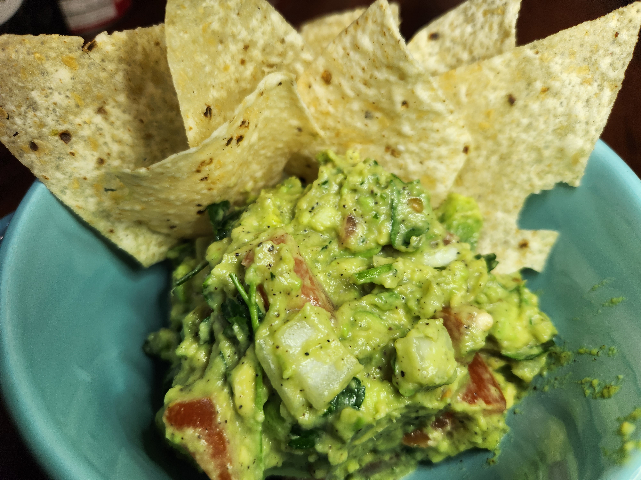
Estimate the distance from the camera to the chopped tomato piece located at column 302, row 273.
I'd say 137 mm.
What's the overall length of the chopped tomato piece located at column 302, row 273?
Roughly 20 mm at its longest.
Tell me the distance from the camera to the triangular tortilla chip located at column 222, row 161.
Roughly 148 mm.
